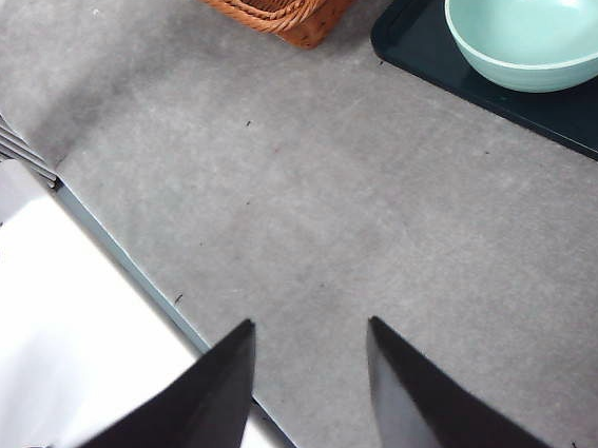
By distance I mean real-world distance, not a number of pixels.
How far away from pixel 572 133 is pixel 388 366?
27.1 cm

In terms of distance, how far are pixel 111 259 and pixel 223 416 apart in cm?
35.5

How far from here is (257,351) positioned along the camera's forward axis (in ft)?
1.08

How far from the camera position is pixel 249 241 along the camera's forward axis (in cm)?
36.6

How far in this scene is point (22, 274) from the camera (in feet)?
1.47

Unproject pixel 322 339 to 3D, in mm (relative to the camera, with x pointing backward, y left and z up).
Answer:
(-315, -15, -77)

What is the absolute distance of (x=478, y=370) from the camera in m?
0.27

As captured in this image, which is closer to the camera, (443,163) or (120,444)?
(120,444)

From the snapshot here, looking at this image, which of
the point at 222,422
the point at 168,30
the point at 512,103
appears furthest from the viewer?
the point at 168,30

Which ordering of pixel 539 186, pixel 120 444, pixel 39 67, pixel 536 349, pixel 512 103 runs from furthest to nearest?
1. pixel 39 67
2. pixel 512 103
3. pixel 539 186
4. pixel 536 349
5. pixel 120 444

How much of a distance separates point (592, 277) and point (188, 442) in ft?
0.88

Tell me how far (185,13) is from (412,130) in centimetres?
29.6

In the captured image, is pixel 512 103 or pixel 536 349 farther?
pixel 512 103

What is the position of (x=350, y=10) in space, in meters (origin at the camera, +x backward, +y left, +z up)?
(-0.415, -0.045, 0.188)

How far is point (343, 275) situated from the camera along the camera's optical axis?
0.33 meters

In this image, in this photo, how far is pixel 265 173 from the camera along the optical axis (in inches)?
15.13

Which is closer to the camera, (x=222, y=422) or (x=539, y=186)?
(x=222, y=422)

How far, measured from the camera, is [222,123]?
0.42 m

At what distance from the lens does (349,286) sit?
321mm

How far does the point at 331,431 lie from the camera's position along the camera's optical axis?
0.958ft

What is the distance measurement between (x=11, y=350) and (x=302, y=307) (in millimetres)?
271

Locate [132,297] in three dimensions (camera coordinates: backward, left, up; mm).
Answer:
(-391, 135, -60)

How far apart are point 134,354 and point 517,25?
0.38m
